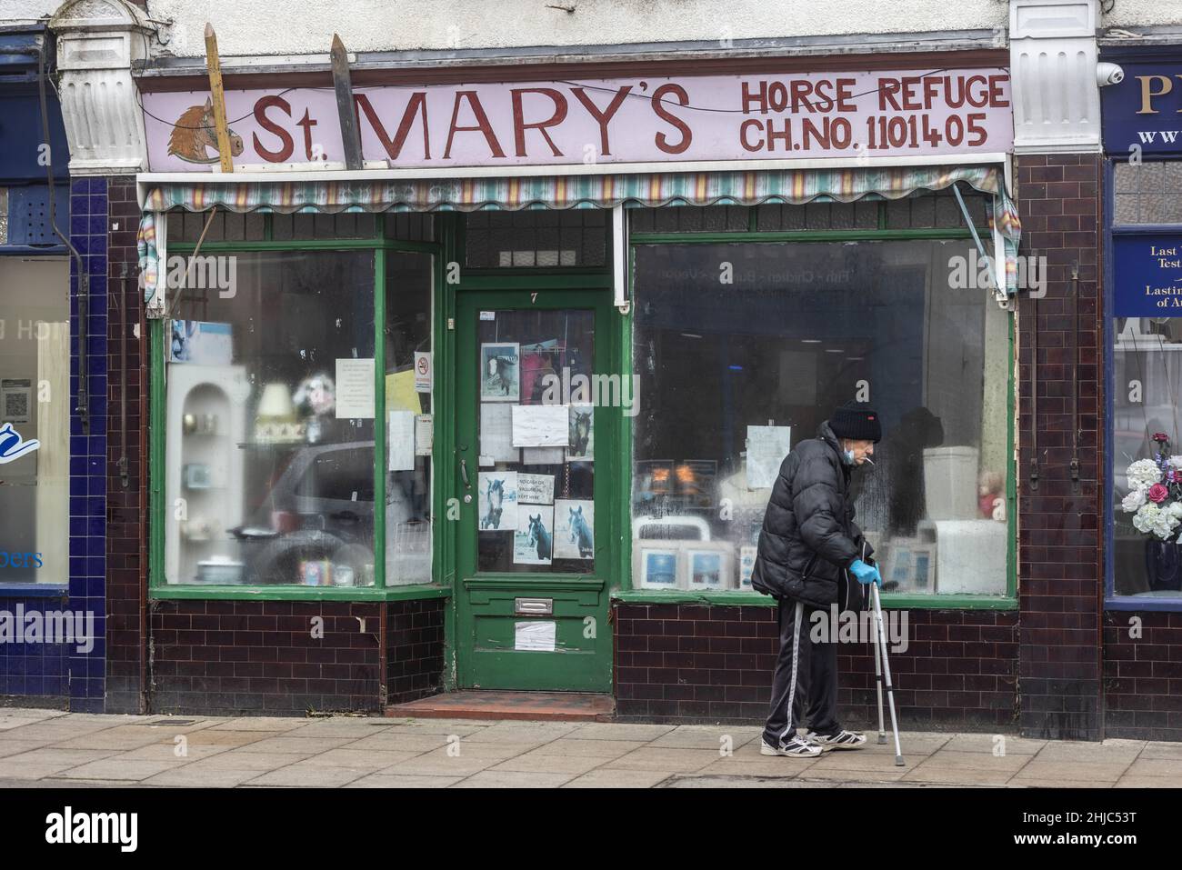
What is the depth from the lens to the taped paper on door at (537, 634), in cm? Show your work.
Opposite edges: (514, 636), (556, 636)
True span across the line of sight ≈ 28.4 cm
Apparent span = 556 - 514 = 42 px
Focal length ≈ 1640 px
Depth = focal length * true span / apparent span = 1640 * 28.4 / 42 = 1109.0 cm
